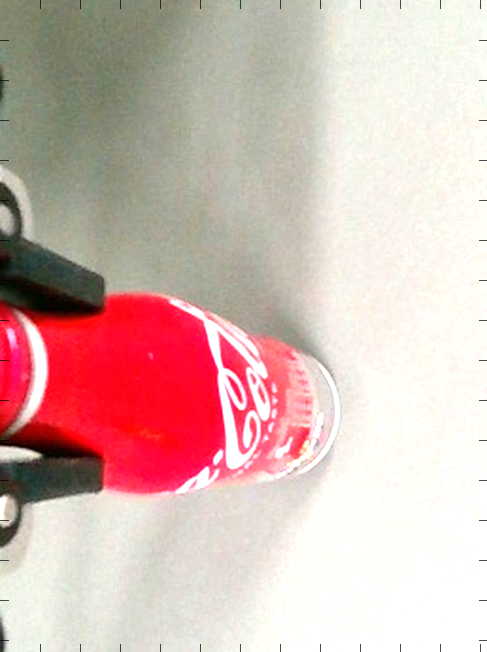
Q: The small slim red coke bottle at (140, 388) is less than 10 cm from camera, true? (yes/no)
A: no
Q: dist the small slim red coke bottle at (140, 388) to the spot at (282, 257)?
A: approximately 17.2 cm
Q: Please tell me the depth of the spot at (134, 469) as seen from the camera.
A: approximately 15.5 cm
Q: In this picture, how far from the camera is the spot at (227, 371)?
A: approximately 17.0 cm
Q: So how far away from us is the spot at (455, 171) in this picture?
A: approximately 28.9 cm
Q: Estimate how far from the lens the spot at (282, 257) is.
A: approximately 31.1 cm
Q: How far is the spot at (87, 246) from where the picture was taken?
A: approximately 34.7 cm
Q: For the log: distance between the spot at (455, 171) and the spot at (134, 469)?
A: approximately 19.4 cm
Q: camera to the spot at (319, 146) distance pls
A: approximately 31.1 cm
